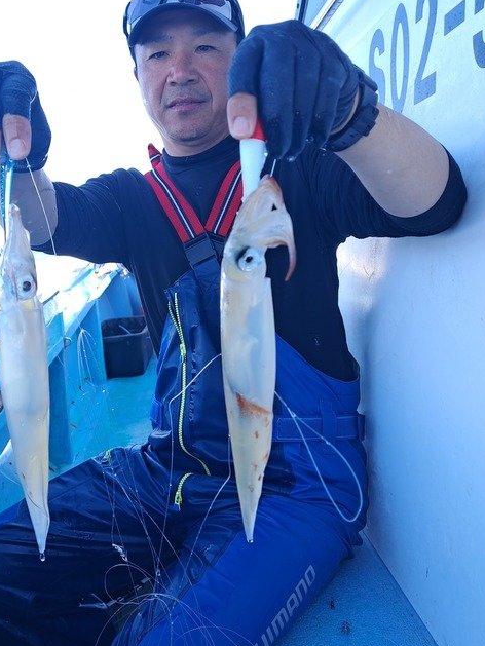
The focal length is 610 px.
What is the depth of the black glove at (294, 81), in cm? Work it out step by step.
Endpoints: (228, 90), (376, 90)
Actual size ≈ 11.4 cm
Size in the image = 376 - 228 = 148 px
Depth = focal length · actual size / size in the image = 610 · 11.4 / 148 = 47.0 cm
